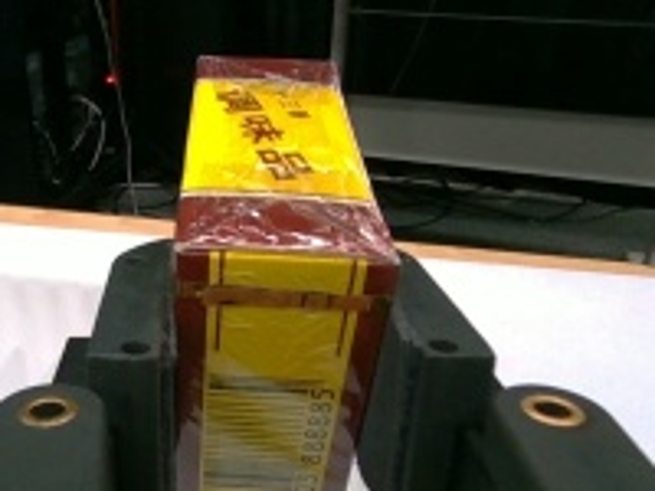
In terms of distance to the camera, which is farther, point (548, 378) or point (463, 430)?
point (548, 378)

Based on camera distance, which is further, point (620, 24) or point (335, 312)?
point (620, 24)

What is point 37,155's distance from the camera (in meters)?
1.670

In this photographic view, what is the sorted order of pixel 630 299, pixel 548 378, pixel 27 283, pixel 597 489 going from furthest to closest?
pixel 630 299
pixel 548 378
pixel 27 283
pixel 597 489

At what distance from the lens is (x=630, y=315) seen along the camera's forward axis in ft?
1.435

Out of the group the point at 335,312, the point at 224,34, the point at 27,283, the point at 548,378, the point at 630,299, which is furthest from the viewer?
the point at 224,34

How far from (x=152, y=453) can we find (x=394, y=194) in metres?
2.030

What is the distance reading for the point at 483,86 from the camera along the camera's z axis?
178.0 centimetres

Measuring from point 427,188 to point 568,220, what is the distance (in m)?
0.372

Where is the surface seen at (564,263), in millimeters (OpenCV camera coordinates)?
(153, 13, 506)

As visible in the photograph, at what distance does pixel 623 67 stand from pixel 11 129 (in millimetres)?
1365

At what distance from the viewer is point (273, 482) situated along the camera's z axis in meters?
0.096

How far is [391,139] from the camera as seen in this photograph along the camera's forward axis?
1.790 m

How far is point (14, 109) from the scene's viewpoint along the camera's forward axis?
1.527 m

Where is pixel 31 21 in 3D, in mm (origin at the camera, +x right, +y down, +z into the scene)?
(-741, -566, 1702)

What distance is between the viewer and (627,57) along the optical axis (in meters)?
1.699

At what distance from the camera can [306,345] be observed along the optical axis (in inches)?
3.38

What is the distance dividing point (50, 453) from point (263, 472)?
0.041 metres

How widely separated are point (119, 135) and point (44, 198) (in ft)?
1.194

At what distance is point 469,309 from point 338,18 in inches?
49.91

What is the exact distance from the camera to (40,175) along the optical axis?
172.8cm

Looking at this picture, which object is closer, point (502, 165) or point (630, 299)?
point (630, 299)

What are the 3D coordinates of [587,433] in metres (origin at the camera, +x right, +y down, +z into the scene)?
(0.024, 0.018, 0.071)
